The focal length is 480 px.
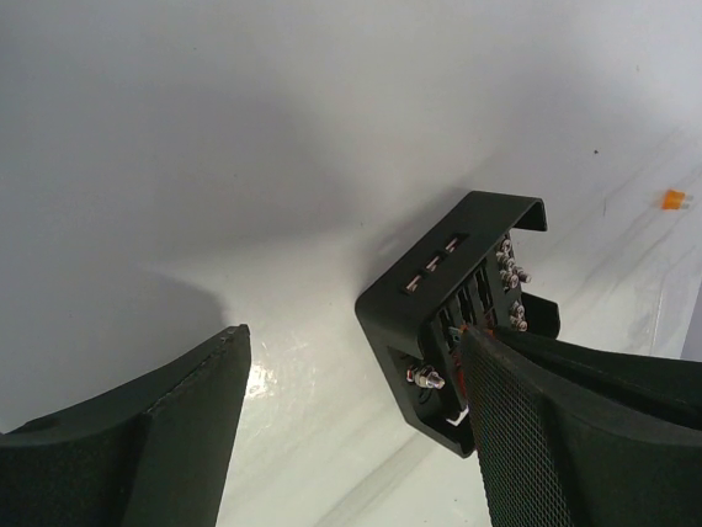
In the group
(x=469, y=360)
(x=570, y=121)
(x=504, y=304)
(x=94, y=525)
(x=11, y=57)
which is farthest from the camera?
(x=570, y=121)

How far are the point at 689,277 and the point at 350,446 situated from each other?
496 mm

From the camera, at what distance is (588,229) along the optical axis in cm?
31.7

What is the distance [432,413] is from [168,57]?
0.168 metres

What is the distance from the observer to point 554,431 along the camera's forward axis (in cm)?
8.0

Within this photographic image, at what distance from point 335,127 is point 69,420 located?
0.119m

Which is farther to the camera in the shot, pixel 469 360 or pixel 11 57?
pixel 469 360

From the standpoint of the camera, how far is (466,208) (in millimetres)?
209

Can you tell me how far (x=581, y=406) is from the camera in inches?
3.27

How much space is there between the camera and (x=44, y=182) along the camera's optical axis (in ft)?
0.369

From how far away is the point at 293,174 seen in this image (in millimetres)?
156

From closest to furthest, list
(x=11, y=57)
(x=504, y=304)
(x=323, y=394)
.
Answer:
(x=11, y=57)
(x=323, y=394)
(x=504, y=304)

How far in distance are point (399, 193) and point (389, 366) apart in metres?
0.069

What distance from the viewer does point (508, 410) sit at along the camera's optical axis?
0.104 metres

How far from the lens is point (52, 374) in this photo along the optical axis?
0.401 feet

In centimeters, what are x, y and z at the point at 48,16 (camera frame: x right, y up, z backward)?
(-6.7, 5.4, -10.7)

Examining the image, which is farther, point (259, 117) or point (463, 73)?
point (463, 73)

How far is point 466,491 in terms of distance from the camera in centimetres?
28.7

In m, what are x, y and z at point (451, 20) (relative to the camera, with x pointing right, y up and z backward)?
(0.039, 0.095, -0.188)

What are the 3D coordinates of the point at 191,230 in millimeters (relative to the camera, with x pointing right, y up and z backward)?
(-46, 9, -138)

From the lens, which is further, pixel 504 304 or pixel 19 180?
pixel 504 304

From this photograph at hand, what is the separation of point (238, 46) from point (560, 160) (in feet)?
0.665
